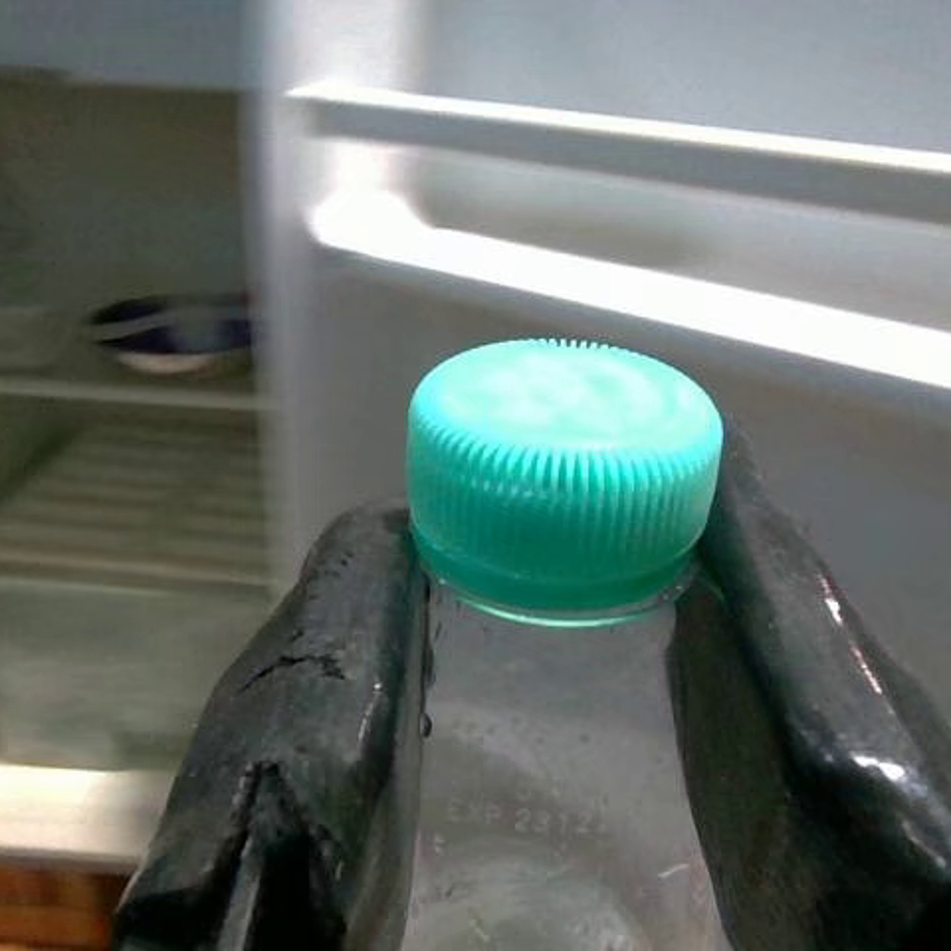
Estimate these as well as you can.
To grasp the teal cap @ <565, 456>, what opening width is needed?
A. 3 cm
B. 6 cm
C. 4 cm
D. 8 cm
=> A.
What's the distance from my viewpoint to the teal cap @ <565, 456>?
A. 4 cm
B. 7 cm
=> B.
